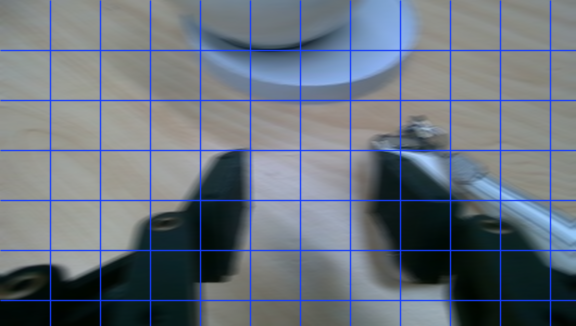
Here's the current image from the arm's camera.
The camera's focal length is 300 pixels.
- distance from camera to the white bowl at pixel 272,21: 15 centimetres
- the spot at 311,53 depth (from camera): 19 centimetres
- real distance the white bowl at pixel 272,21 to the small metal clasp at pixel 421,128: 9 centimetres
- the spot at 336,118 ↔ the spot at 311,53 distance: 5 centimetres
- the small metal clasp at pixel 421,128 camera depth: 16 centimetres
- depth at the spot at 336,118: 18 centimetres
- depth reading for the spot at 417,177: 8 centimetres
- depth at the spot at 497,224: 7 centimetres
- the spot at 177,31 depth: 22 centimetres
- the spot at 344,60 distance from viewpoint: 19 centimetres
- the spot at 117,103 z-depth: 18 centimetres
